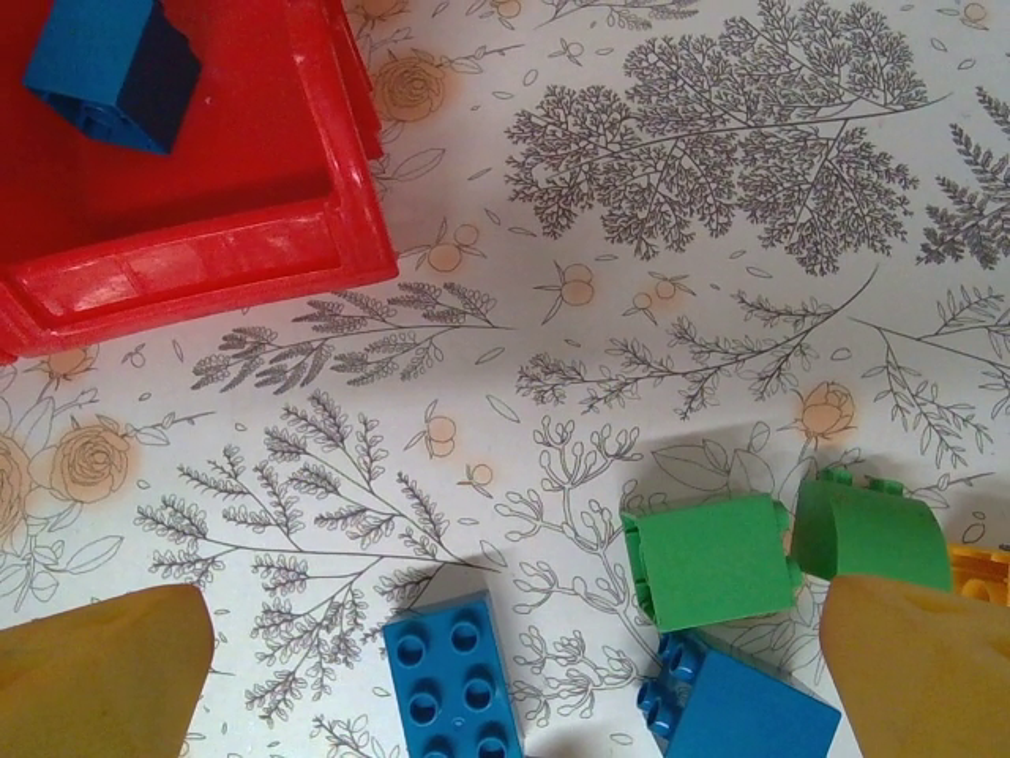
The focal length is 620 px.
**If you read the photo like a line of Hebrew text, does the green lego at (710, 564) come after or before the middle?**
Before.

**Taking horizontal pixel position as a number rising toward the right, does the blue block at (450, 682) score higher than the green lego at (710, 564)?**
No.

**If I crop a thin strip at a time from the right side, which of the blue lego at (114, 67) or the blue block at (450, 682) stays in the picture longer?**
The blue lego.

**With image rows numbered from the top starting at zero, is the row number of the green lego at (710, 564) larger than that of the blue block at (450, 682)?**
No.

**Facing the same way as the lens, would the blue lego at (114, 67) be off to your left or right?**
Left.

